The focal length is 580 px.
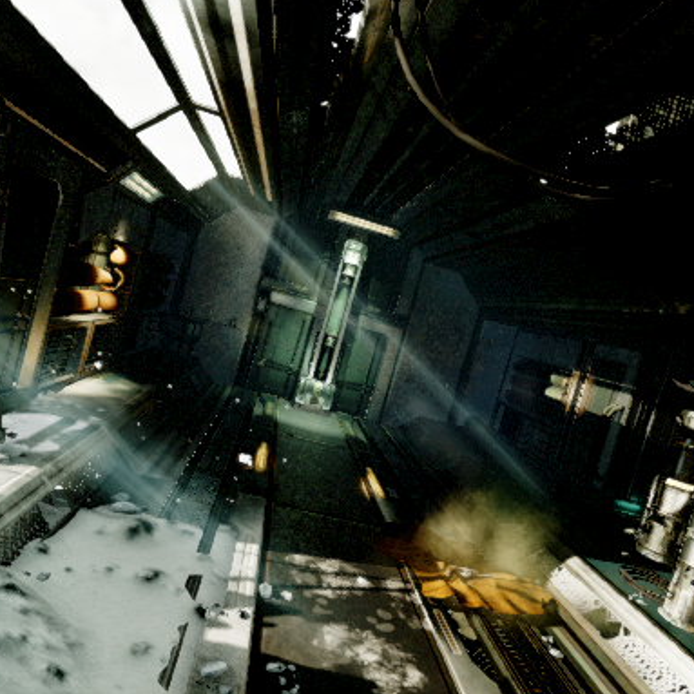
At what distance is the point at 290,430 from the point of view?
35.5ft

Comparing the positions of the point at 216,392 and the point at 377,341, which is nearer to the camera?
the point at 216,392

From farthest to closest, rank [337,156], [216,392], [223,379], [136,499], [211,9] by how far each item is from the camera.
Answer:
[223,379]
[216,392]
[337,156]
[136,499]
[211,9]

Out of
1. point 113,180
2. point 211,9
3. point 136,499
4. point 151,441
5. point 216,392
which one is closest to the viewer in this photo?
point 211,9

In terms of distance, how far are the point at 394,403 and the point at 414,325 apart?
196 cm

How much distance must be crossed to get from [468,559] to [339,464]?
329 centimetres

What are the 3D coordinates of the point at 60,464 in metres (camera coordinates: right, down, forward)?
(-2.50, 1.04, 5.17)

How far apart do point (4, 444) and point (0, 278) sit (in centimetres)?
147

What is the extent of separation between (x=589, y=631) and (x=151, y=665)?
3.98 metres

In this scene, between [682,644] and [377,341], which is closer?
[682,644]

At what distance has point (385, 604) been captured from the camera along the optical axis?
505 cm

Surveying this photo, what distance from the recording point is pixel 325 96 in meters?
6.18

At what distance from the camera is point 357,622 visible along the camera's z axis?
4633mm

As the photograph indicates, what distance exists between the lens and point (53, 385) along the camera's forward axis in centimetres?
727

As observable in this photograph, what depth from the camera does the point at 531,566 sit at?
21.8 ft

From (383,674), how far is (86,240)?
5.64 meters

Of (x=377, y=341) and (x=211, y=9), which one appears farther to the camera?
(x=377, y=341)

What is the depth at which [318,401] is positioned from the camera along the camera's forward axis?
42.8 ft

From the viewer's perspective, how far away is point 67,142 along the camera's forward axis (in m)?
5.70

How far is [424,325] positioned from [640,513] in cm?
647

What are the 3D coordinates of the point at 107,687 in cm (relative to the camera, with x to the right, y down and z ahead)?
(-129, 184, 316)

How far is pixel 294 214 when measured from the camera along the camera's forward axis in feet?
44.3

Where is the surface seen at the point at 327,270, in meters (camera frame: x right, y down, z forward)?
(-0.44, -1.77, 13.69)
